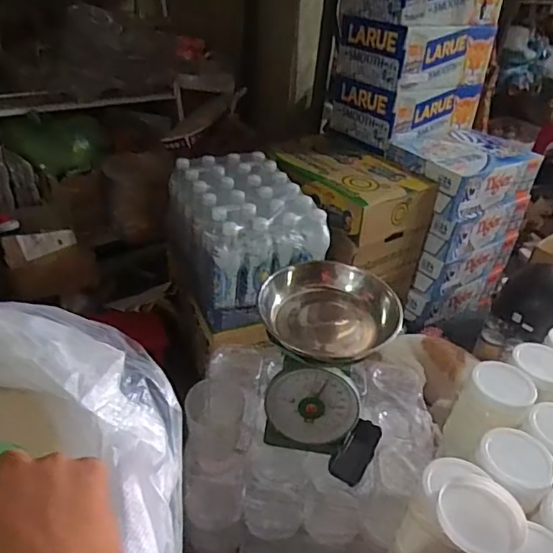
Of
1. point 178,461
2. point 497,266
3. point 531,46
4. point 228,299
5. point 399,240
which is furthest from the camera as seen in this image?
point 531,46

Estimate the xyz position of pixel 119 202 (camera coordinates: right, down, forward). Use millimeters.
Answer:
(-461, -216, 1546)

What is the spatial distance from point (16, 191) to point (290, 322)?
3.160 feet

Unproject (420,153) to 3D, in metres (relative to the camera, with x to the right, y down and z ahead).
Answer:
(0.378, -0.323, 1.380)

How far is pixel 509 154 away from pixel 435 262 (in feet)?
1.233

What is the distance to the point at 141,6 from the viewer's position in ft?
5.440

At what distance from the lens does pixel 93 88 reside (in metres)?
1.512

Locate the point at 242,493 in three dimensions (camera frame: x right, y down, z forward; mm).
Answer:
(-55, 349, 848)

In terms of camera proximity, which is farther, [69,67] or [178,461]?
[69,67]

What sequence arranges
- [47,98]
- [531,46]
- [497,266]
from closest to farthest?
[47,98] < [497,266] < [531,46]

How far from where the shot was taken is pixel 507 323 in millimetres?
1302

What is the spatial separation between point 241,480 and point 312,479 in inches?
4.51

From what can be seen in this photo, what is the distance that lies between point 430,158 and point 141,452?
1175 millimetres

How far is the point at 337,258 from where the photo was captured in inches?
48.70

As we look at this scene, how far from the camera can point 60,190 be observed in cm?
145.5

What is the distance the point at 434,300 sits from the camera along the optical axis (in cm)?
147.3

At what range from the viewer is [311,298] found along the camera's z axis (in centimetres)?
78.2

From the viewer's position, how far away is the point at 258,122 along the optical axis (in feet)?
6.656

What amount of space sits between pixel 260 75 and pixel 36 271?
3.692 feet

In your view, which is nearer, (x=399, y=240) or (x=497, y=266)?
(x=399, y=240)

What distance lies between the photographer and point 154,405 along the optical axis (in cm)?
41.0

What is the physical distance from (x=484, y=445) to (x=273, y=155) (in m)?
0.937

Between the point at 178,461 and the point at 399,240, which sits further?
the point at 399,240
